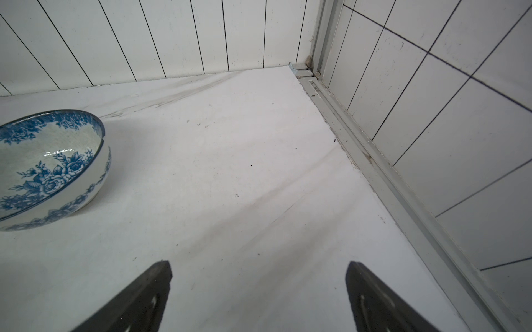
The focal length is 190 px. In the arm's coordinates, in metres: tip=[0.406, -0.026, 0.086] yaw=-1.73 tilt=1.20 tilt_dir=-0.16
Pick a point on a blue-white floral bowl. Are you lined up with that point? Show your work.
Blue-white floral bowl: at (51, 172)
Where the gripper would land if lowered straight down: (257, 297)
Offset right in the picture ~ -0.225 m
Offset up in the picture ~ 0.100 m
Picture right, in the arm's axes = (cos(yaw), sin(yaw)) = (cos(-1.73), sin(-1.73)) = (-0.159, -0.987)
Picture up, in the arm's axes = (-sin(yaw), cos(yaw)) = (0.987, -0.159)
Move = offset right * picture right + offset up * picture up = -0.225 * (-0.159, -0.987) + 0.100 * (0.987, -0.159) = (0.134, 0.206) m
Target = tip + move = (0.406, -0.026) + (0.134, 0.206) = (0.540, 0.180) m
Distance to move = sqrt(0.134**2 + 0.206**2) = 0.246 m
Lined up (within 0.02 m)? 0.246 >= 0.02, so no
